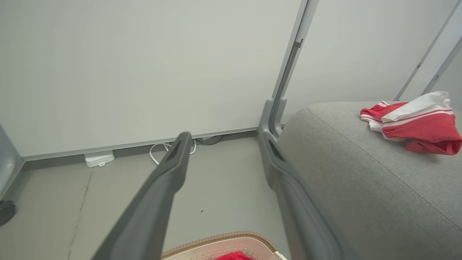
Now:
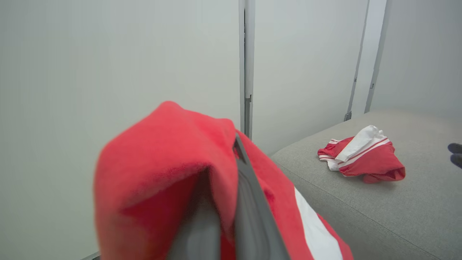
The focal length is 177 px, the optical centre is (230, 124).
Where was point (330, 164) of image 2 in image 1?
[372, 124]
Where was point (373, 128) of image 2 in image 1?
[441, 93]
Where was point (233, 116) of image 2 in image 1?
[275, 58]
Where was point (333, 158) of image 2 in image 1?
[378, 119]
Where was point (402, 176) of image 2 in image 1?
[454, 151]
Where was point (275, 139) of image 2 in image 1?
[309, 99]
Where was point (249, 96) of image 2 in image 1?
[300, 40]
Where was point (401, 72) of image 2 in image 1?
out of view
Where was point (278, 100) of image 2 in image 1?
[328, 56]
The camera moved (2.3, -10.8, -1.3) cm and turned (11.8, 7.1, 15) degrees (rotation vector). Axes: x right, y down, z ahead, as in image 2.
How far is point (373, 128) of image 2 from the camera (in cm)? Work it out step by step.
Match in image 1: (441, 93)
Lens distortion: too large to triangulate
Depth ≈ 43.8 cm
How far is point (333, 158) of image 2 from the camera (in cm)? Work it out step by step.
Match in image 1: (378, 119)
Lens distortion: small
Without the rotation = (378, 119) rotated by (-11.8, -7.1, -15) degrees = (342, 122)
Parallax in y = 122 - 158 = -36 px
Pixels from centre = 122 - 124 = -2 px
Depth = (focal length · move down - pixels from centre · move ahead) / parallax = (177 · (-10.8) - (-2) · (-1.3)) / (-36) = (-1911.6 - 2.6) / (-36) = -1914.2 / (-36) = 53.2 cm
